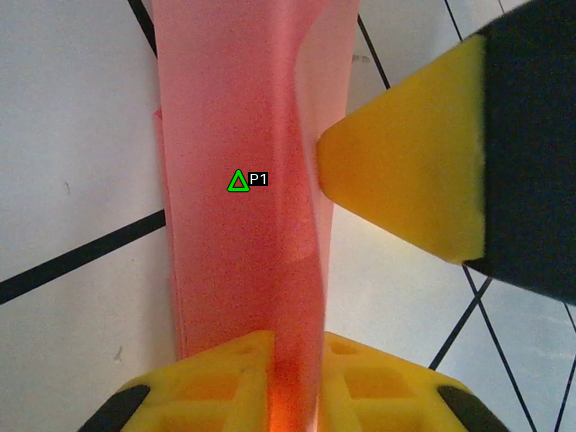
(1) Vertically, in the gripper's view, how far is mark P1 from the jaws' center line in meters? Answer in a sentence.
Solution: Nudge it 0.039 m up.
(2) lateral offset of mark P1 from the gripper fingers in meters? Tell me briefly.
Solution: 0.014 m left or so.
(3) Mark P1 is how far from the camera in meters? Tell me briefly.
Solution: Somewhere near 0.095 m.
